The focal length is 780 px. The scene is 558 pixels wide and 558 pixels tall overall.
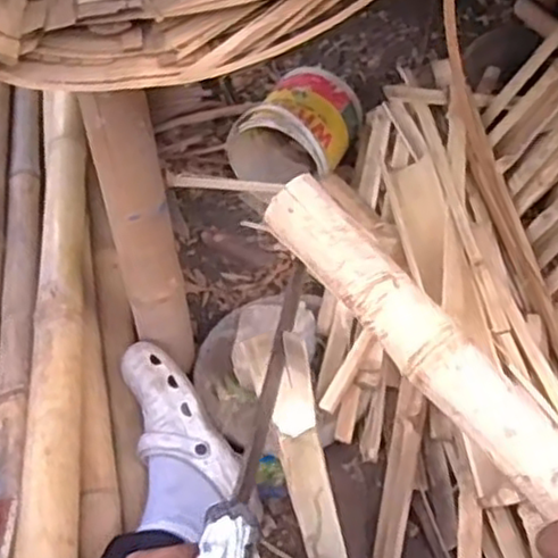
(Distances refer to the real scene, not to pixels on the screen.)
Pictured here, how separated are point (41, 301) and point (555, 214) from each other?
0.694 m

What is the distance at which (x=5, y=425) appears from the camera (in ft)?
3.088

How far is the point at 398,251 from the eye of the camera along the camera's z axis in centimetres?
105.9

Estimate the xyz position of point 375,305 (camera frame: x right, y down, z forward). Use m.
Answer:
(0.068, 0.018, 0.552)

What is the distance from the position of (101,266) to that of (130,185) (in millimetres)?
351

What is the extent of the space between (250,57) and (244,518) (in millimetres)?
308

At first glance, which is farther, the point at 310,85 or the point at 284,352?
the point at 310,85

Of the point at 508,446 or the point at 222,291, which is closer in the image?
the point at 508,446

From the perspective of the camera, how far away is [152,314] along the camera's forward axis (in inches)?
38.93

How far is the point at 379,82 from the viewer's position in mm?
1569

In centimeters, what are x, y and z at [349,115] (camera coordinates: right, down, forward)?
(12.2, -28.3, 132.9)

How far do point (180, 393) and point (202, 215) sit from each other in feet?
1.506

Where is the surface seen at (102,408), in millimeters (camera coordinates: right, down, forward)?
(-223, 164, 1005)

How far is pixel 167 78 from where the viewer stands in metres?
0.555

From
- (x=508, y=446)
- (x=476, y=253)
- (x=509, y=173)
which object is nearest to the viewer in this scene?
(x=508, y=446)

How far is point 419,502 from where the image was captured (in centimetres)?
98.0

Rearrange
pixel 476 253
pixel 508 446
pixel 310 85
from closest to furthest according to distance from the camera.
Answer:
pixel 508 446 < pixel 476 253 < pixel 310 85

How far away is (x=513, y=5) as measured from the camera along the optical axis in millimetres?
1619

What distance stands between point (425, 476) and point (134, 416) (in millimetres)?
383

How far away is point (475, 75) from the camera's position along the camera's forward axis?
1288 millimetres

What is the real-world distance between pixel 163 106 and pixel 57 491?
83.5cm

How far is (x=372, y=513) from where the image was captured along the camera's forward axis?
99.1 centimetres
